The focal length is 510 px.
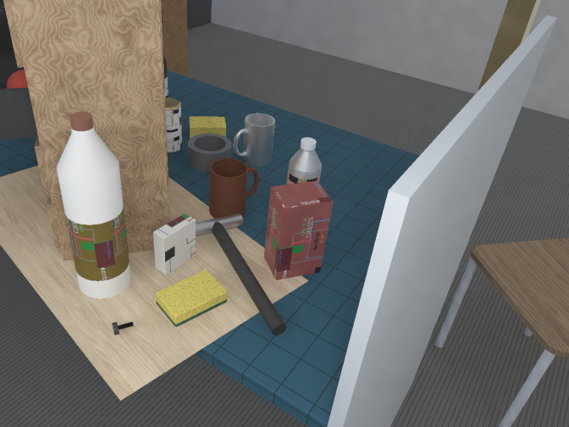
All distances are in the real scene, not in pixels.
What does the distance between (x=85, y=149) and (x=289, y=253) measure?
380 millimetres

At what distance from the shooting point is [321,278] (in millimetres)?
937

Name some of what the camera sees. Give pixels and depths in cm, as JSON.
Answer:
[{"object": "box", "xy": [296, 229], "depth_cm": 86.3}, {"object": "bottle", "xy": [94, 210], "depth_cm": 73.8}, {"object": "mug", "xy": [256, 140], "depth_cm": 119.7}, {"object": "sponge", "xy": [207, 125], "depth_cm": 130.2}]

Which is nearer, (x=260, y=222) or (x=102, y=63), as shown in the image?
(x=102, y=63)

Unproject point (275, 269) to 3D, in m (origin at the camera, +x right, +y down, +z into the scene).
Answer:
(-0.016, 0.101, 0.912)

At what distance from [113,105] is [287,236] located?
349 mm

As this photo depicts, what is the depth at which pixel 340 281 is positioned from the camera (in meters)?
0.935

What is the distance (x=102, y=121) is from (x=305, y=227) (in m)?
0.369

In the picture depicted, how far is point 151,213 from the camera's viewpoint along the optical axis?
902 mm

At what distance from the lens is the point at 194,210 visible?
42.03 inches

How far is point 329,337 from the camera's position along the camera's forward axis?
825 mm

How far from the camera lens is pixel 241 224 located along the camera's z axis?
3.366 feet

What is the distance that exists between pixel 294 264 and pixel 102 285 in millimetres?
330

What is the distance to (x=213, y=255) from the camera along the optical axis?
958 mm

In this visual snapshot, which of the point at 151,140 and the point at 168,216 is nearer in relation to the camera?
the point at 151,140

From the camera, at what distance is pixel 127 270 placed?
853 mm

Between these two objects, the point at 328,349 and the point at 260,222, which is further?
the point at 260,222

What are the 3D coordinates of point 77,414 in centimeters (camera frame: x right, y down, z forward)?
(-64.1, 62.3, 155.0)
